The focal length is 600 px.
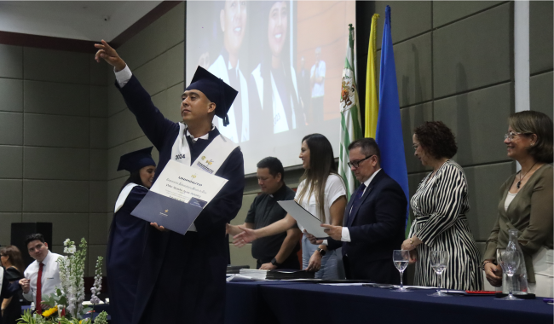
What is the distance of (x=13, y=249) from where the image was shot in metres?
5.97

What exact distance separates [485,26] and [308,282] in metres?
1.87

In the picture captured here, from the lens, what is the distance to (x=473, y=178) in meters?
3.50

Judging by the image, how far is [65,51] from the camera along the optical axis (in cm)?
912

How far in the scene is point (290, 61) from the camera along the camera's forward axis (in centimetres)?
507

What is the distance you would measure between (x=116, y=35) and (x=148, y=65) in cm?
139

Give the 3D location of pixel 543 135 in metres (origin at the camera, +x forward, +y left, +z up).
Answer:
(2.44, -1.08, 0.11)

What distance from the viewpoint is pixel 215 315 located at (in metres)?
2.15

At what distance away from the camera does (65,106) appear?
9.12 metres

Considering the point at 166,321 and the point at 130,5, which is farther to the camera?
the point at 130,5

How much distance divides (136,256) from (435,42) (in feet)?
7.45

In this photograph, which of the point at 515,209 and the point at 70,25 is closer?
the point at 515,209

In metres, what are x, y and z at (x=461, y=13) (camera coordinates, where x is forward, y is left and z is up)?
(3.65, -1.12, 0.90)

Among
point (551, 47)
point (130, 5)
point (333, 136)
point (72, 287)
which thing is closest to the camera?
point (72, 287)

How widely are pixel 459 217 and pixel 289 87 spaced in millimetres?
2597

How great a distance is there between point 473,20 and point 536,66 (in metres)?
0.55

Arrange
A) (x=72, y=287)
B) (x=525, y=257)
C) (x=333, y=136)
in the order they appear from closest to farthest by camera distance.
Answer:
1. (x=72, y=287)
2. (x=525, y=257)
3. (x=333, y=136)

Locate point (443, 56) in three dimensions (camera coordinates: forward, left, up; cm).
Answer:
(376, -104, 66)

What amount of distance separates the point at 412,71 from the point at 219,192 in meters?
2.24

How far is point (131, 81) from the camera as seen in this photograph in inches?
88.6

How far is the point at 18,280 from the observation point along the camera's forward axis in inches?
209

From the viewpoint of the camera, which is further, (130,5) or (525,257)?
(130,5)

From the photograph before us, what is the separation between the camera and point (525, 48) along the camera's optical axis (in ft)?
10.7
